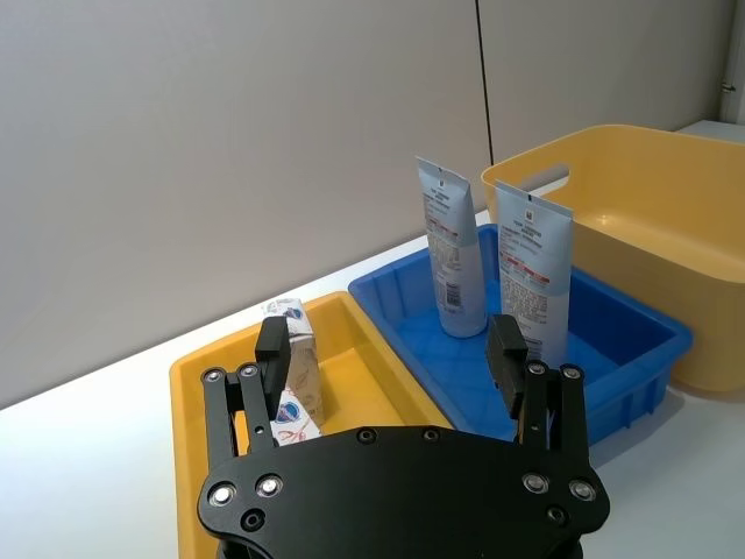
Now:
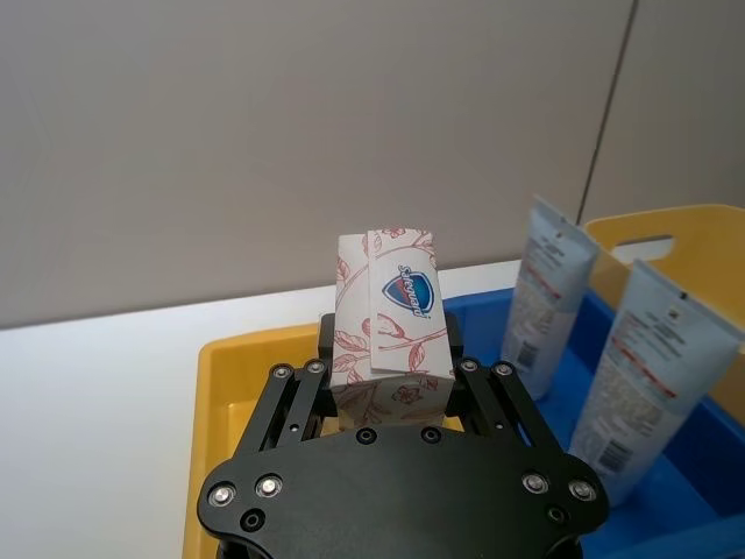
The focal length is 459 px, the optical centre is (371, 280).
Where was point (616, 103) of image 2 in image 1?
[485, 65]
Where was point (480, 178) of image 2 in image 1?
[386, 160]
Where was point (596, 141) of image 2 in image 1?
[480, 102]
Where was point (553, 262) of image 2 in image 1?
[444, 207]
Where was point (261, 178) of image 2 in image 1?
[189, 207]
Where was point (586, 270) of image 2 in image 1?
[467, 204]
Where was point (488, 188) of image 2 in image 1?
[397, 166]
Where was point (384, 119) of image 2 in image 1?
[283, 128]
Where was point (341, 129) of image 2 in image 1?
[248, 146]
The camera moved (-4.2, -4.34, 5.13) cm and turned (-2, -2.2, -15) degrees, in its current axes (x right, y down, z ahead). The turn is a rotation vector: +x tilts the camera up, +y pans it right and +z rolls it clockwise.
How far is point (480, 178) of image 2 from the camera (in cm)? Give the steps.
In image 1: (386, 160)
Lens distortion: small
With the camera's turn undone = (386, 160) rotated by (2, 2.2, 15) degrees = (437, 153)
Shift in x = 437 - 480 = -43 px
Pixels from centre = 437 - 371 = 66 px
Depth = (focal length * move right - pixels from centre * move ahead) / shift = (459 * (-4.2) - 66 * 5.13) / (-43) = (-1927.8 - 338.58) / (-43) = -2266.38 / (-43) = 52.7 cm
